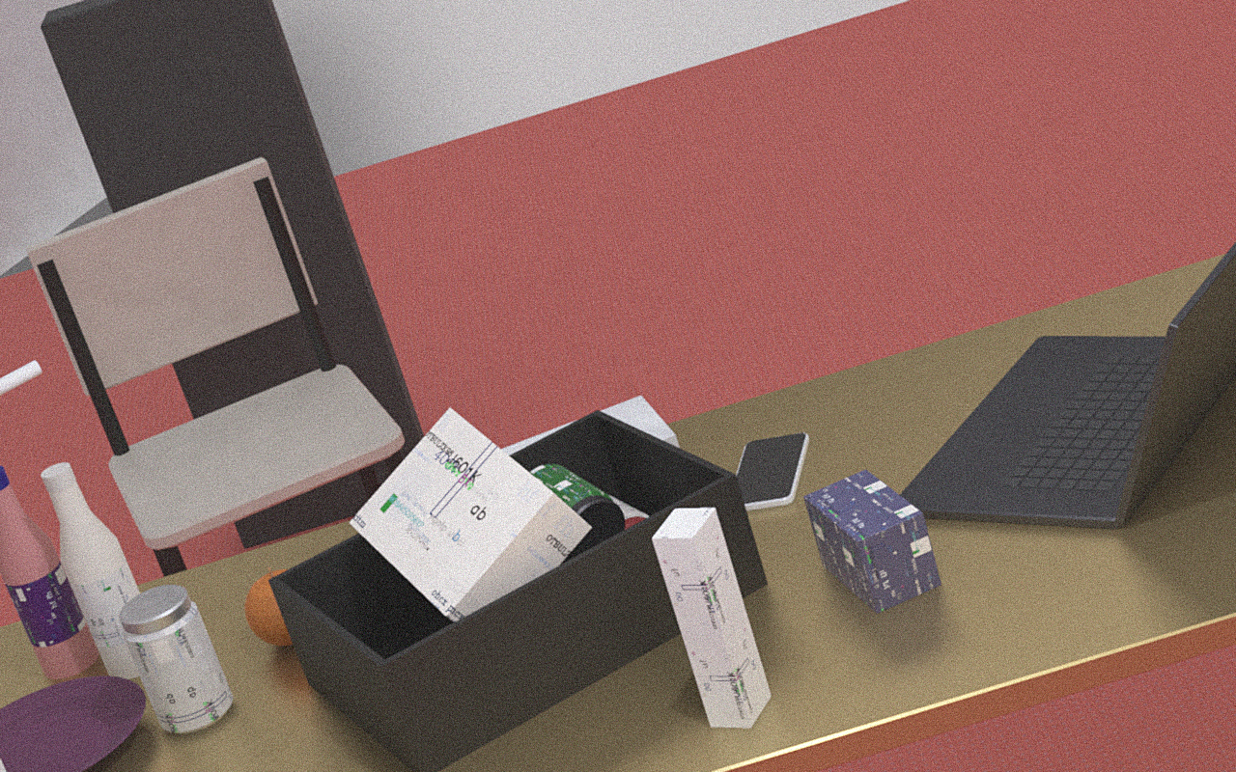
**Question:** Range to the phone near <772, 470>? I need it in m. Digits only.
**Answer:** 2.47

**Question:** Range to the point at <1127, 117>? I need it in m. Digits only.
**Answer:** 5.52

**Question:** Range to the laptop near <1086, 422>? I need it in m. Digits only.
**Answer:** 2.37

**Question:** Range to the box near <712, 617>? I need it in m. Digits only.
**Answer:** 2.02

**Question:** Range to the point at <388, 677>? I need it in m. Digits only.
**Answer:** 2.10

